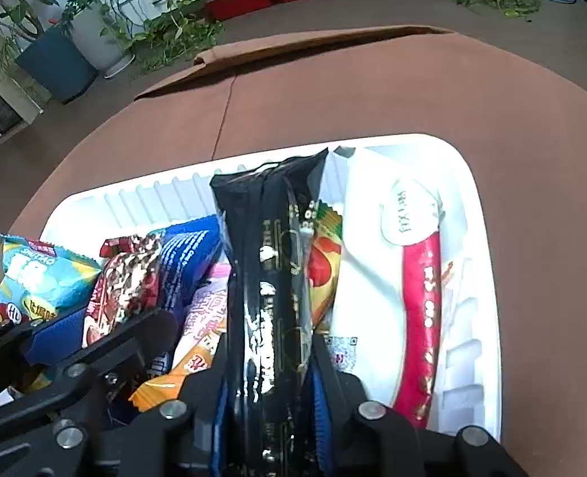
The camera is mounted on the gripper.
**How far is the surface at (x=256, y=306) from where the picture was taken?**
4 in

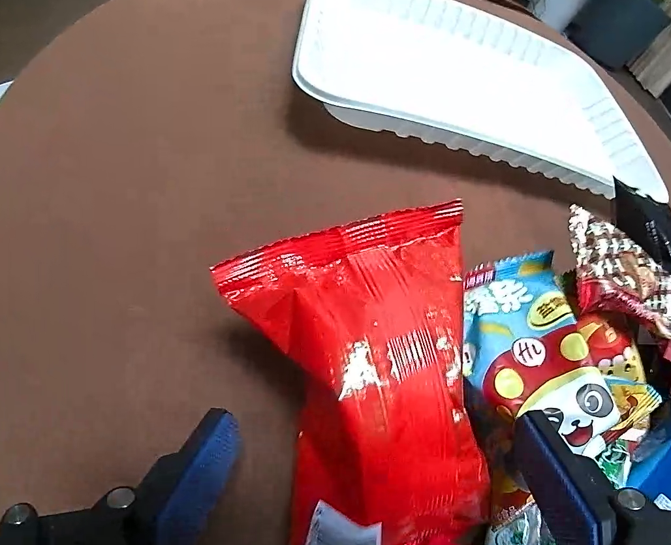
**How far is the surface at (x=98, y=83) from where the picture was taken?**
7 in

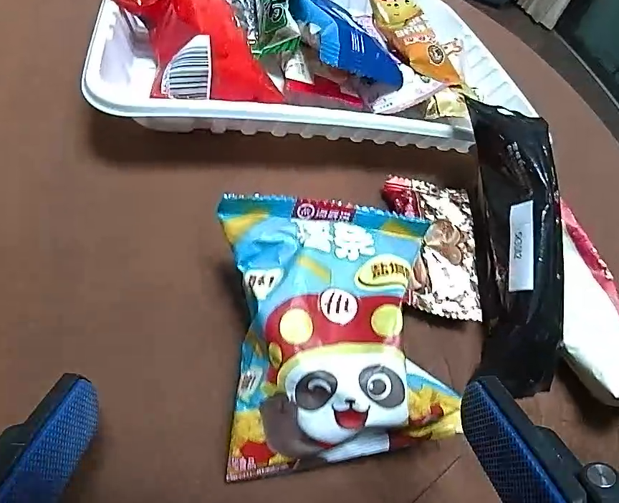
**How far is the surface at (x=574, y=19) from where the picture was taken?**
78 in

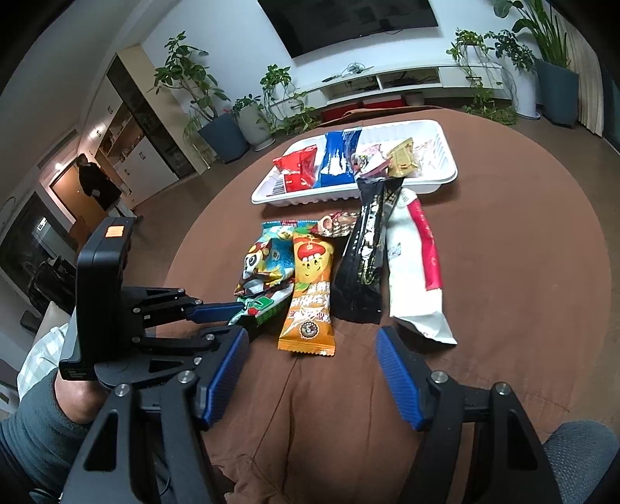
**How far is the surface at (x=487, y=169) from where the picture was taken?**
8 in

